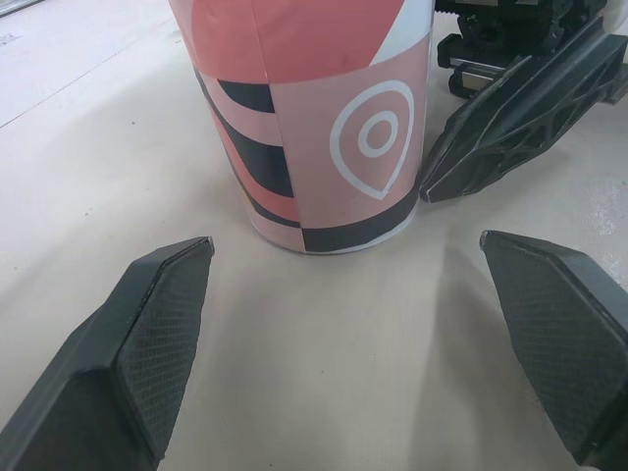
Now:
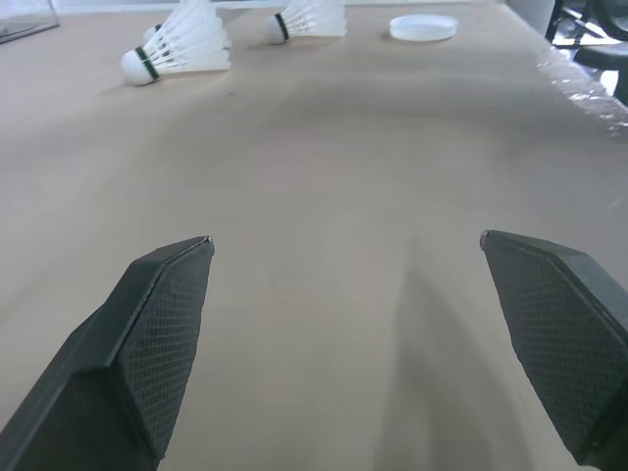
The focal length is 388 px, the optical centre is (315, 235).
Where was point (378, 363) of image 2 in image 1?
hidden
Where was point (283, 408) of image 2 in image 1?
[433, 296]
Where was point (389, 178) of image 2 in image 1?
hidden
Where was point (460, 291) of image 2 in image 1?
[583, 201]
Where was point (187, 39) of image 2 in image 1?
out of view
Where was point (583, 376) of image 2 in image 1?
on the gripper
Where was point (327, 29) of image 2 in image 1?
out of view
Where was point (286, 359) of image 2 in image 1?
[425, 258]
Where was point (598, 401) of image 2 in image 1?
on the gripper
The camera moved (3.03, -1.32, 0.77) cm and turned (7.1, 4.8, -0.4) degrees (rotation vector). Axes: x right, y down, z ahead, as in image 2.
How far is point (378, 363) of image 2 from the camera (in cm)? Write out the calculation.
Same point in image 1: hidden, so can't triangulate
Depth ≈ 10.7 cm
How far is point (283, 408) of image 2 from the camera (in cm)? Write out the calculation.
Same point in image 1: (433, 296)
Lens distortion: small
Without the rotation = (433, 296) rotated by (-7.1, -4.8, 0.4) degrees = (400, 345)
Shift in x = 400 - 283 = 117 px
Pixels from centre = 400 - 315 = 85 px
Depth = (focal length × move right - pixels from centre × move ahead) / shift = (388 × 3.03 - 85 × 0.77) / 117 = (1175.64 - 65.45) / 117 = 1110.19 / 117 = 9.5 cm
